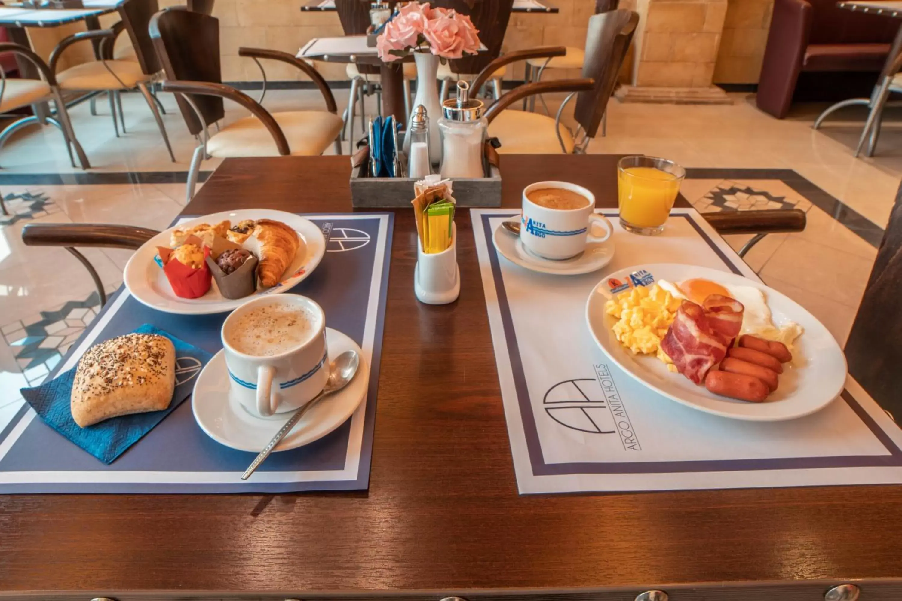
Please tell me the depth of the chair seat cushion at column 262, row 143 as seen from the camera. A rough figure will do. Approx. 1678 millimetres
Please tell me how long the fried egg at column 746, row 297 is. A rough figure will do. Approx. 158 millimetres
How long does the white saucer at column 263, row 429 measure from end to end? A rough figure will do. Approx. 150 millimetres
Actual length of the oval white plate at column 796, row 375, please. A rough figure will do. Approx. 249 millimetres
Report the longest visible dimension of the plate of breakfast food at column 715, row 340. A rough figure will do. Approx. 255 millimetres
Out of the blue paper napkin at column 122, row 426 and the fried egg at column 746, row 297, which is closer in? The blue paper napkin
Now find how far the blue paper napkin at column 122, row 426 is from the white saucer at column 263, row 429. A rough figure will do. Approx. 134 millimetres
